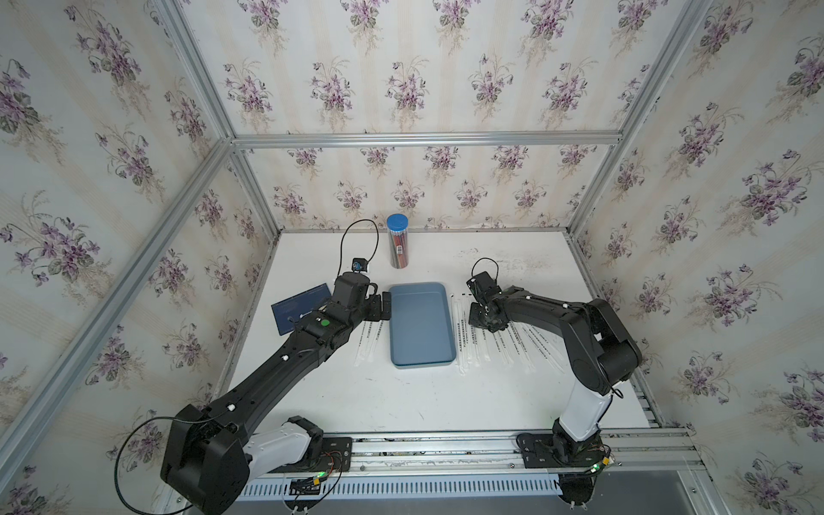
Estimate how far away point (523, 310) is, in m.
0.643
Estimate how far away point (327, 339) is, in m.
0.543
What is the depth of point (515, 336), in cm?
94.6
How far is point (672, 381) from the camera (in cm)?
82.5
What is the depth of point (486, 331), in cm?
96.0
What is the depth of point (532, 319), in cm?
62.4
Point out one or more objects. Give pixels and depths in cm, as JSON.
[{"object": "pencil tube with blue lid", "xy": [398, 224], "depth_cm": 97.8}]
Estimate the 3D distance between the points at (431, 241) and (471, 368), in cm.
54.1
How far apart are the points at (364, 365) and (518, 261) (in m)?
0.648
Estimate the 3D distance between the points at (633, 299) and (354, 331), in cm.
86.9
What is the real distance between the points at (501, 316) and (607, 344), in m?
0.233
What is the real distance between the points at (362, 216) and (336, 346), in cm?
73.7
